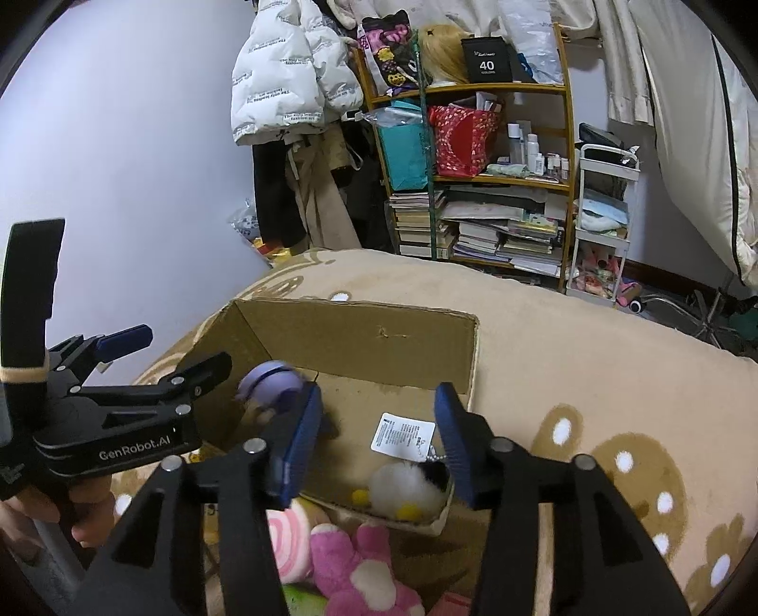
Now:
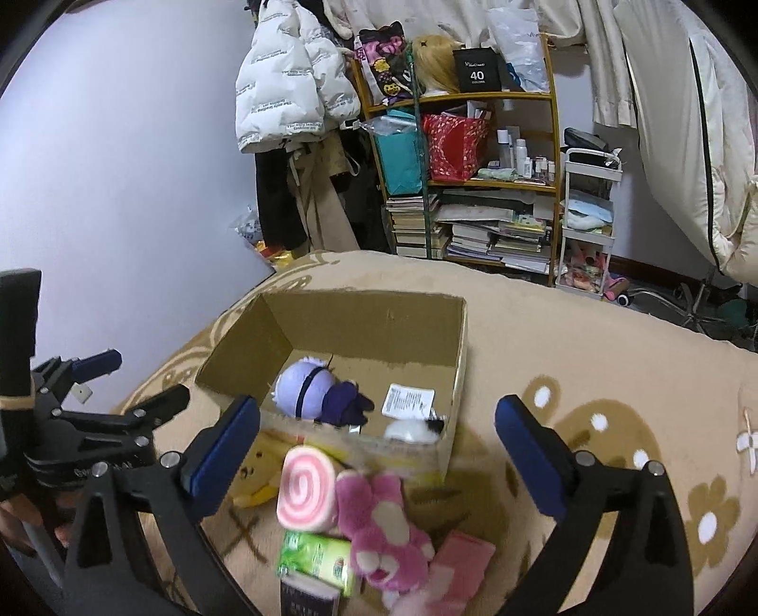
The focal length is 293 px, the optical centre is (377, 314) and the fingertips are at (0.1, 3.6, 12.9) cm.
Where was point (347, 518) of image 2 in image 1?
[323, 578]
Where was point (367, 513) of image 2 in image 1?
[346, 574]
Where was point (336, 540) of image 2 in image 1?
[312, 596]
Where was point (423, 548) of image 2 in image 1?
[410, 610]
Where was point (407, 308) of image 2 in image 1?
[404, 325]
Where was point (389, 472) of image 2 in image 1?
[375, 521]
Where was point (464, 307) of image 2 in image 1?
[475, 326]
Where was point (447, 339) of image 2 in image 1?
[453, 362]
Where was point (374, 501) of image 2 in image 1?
[355, 560]
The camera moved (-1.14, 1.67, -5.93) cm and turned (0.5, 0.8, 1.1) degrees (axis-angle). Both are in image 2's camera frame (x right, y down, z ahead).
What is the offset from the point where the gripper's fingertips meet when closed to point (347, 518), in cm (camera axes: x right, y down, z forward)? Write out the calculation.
Same point in image 1: (323, 578)
Lens distortion: too large to triangulate
Depth by eye ≈ 19.3 cm
Right of the camera ≈ -2.4 cm
Down from the camera ≈ 16.4 cm
Offset = (right, down, depth) - fingertips = (-2.4, 16.4, 19.3) - (0.1, 3.6, 12.9) = (-2.5, 12.8, 6.4) cm
Between the fingers? no
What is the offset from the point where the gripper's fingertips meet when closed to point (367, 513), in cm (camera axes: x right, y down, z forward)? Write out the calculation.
Same point in image 1: (346, 574)
Lens distortion: too large to triangulate
Depth by eye ≈ 19.4 cm
Right of the camera ≈ -0.8 cm
Down from the camera ≈ 15.8 cm
Offset = (right, down, depth) - fingertips = (-0.8, 15.8, 19.4) - (0.1, 3.6, 12.9) = (-0.9, 12.2, 6.5) cm
Between the fingers? no
